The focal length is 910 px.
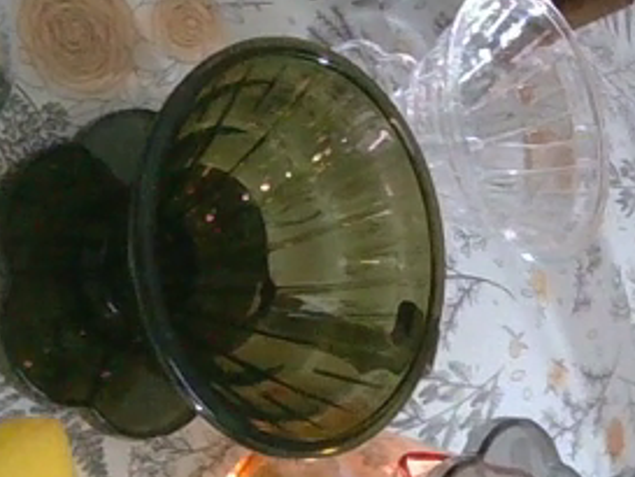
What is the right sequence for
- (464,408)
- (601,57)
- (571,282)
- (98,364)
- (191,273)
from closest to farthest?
(98,364)
(191,273)
(464,408)
(571,282)
(601,57)

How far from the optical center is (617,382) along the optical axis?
1.655 feet

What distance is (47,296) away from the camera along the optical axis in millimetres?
264

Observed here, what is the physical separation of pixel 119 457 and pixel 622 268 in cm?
34.3

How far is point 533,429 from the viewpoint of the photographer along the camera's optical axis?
273 mm

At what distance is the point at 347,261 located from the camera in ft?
0.916

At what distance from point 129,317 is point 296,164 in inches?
2.55

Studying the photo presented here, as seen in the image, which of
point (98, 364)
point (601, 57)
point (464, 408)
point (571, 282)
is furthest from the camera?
point (601, 57)

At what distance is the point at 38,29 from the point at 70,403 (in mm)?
109

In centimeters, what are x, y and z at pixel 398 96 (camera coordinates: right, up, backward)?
(3.5, 6.0, -38.1)

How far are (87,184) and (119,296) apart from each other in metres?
0.033

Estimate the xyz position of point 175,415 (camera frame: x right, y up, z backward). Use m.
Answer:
(-0.041, -0.051, -0.286)

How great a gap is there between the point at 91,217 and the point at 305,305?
2.63 inches

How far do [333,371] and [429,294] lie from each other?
3.5cm

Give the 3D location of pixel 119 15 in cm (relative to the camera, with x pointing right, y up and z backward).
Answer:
(-6.4, 7.3, -30.1)

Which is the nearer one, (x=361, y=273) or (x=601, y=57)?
(x=361, y=273)

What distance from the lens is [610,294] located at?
20.24 inches

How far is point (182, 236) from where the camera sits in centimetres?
29.3

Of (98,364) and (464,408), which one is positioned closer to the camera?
(98,364)

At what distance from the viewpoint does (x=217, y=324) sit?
283mm

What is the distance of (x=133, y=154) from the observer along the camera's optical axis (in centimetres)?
28.1

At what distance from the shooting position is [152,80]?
12.10 inches

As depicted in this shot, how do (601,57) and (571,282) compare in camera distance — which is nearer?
(571,282)
